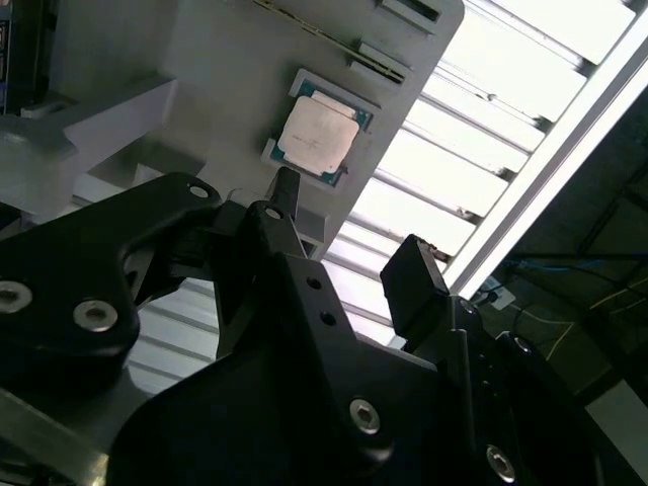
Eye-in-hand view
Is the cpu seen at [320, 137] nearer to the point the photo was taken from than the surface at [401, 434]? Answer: no
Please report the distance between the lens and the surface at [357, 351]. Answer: around 75 mm
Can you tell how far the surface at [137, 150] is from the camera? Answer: around 277 mm
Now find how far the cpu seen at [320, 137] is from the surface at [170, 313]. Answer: around 215 mm
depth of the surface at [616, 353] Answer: around 1235 mm
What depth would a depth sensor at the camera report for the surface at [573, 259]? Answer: around 1197 mm
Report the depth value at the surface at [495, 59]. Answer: around 249 mm
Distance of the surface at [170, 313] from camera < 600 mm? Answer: yes
